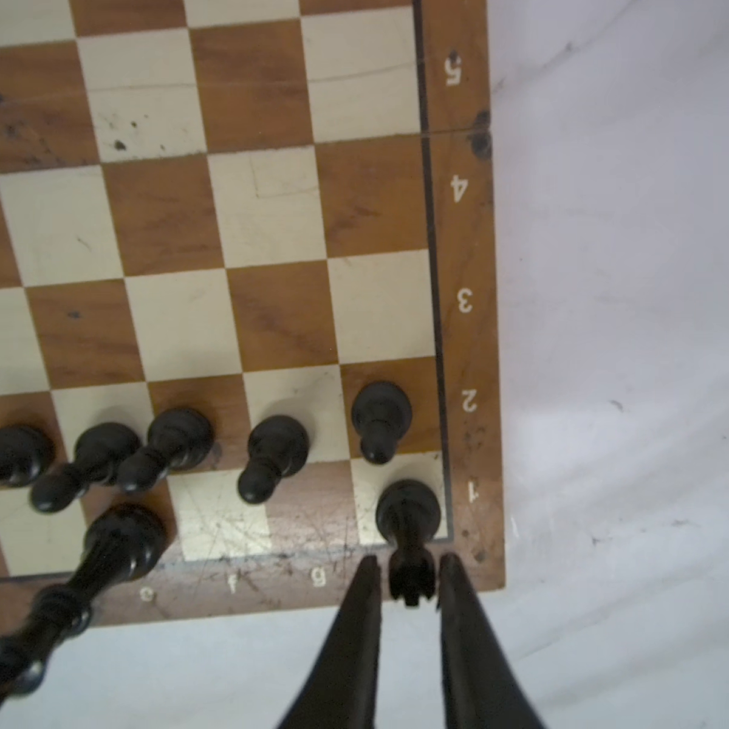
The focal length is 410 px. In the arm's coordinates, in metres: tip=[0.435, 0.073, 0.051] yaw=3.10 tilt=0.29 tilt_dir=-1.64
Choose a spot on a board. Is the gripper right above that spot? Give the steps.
Board: at (164, 203)
Where the gripper would land: (402, 577)
Gap right in the image ≈ -0.057 m
Gap up in the image ≈ 0.081 m
Image right, in the arm's axes = (cos(yaw), sin(yaw)) = (cos(3.10), sin(3.10)) = (-0.999, 0.042)
Image up, in the arm's axes = (-sin(yaw), cos(yaw)) = (-0.042, -0.999)
Move = gap right × image right + gap up × image up = -0.057 × (-0.999, 0.042) + 0.081 × (-0.042, -0.999) = (0.054, -0.083) m
Goal = tip + move = (0.435, 0.073) + (0.054, -0.083) = (0.489, -0.010) m
Distance to move = √(0.054² + (-0.083)²) = 0.099 m
Lined up (within 0.02 m)? 0.099 ≥ 0.02, so no
